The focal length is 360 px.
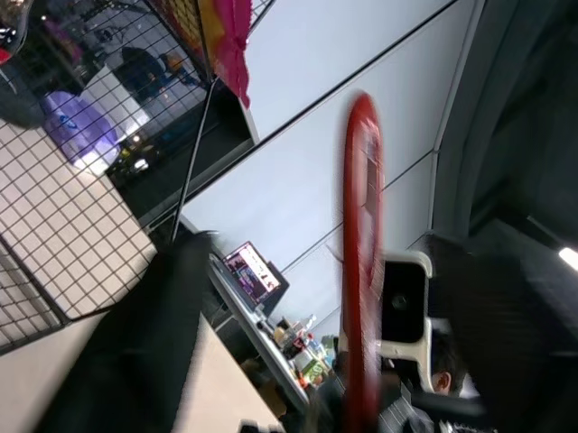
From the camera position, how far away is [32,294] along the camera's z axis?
262 mm

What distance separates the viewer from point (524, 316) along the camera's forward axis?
0.066m

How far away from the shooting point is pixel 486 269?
3.08 inches

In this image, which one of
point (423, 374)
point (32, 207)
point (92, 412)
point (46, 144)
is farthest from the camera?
point (46, 144)

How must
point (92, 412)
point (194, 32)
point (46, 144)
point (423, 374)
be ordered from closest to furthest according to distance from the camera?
point (92, 412), point (423, 374), point (194, 32), point (46, 144)

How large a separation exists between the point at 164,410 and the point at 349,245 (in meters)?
0.049

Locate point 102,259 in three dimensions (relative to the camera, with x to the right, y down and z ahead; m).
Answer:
(-0.216, 0.050, 0.409)

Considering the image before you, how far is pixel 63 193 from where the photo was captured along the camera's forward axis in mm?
448

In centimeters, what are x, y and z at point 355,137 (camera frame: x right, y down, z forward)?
(1.5, -1.8, 8.3)

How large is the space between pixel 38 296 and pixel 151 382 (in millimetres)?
264

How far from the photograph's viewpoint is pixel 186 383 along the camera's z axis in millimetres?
74

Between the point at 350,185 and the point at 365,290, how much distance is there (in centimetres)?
2.4

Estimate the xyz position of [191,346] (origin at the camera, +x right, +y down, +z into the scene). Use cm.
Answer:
(-2.1, 2.8, 7.6)

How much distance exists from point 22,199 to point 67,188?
142 millimetres

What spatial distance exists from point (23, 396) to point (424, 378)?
0.695 feet

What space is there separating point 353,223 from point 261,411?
0.557m

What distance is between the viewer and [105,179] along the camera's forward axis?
2.240 ft

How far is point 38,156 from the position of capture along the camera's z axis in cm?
45.7

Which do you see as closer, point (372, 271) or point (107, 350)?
point (107, 350)

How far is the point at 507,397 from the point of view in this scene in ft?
0.201

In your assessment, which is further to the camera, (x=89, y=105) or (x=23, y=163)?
(x=89, y=105)

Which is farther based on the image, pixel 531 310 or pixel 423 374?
pixel 423 374

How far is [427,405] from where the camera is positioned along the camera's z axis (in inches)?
5.38
